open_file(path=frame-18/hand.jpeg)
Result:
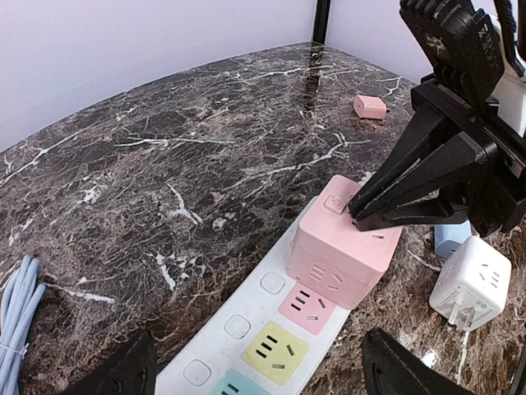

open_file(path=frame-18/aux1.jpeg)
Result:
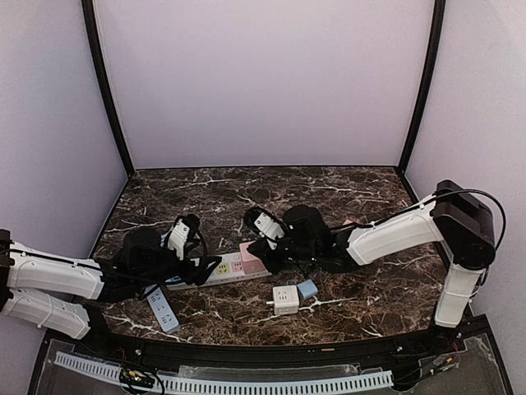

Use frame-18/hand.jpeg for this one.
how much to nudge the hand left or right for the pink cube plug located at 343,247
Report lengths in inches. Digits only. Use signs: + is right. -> 1.8
